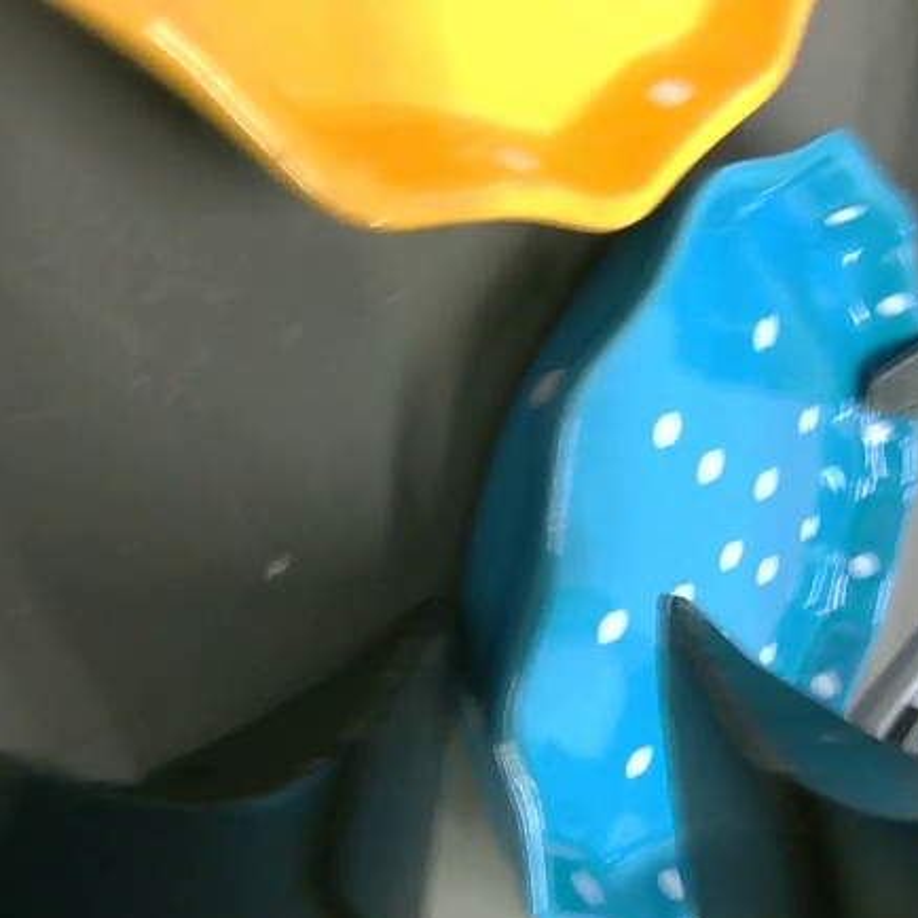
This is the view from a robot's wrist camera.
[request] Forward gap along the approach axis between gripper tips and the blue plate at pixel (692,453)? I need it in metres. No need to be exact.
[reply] 0.05 metres
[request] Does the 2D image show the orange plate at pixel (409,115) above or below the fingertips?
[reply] above
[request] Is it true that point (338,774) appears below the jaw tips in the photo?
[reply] yes
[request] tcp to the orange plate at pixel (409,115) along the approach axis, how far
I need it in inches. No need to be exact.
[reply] 1 inch
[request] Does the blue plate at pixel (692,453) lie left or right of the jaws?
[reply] right
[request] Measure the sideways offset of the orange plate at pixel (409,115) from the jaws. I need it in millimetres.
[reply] 20 millimetres left
